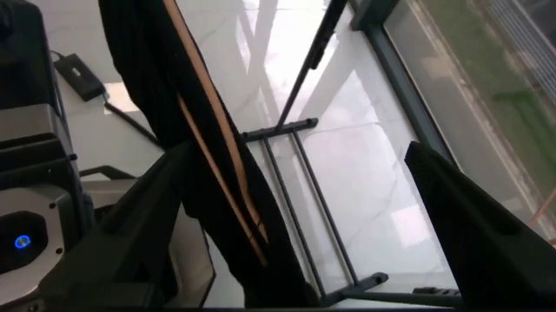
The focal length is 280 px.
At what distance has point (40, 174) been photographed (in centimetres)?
37.0

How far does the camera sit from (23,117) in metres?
0.372

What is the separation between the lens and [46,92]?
39.8 cm

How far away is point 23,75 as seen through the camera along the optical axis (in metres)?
0.390

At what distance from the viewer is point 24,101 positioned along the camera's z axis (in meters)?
0.384

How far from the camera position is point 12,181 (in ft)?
1.178

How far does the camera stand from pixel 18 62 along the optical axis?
0.390 m

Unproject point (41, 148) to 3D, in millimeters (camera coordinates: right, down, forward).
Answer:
(-313, -10, 369)

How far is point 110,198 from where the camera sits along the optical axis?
0.791 metres

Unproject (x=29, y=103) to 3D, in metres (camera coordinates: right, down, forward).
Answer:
(-0.344, -0.073, 0.386)

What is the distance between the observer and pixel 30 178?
1.198 ft
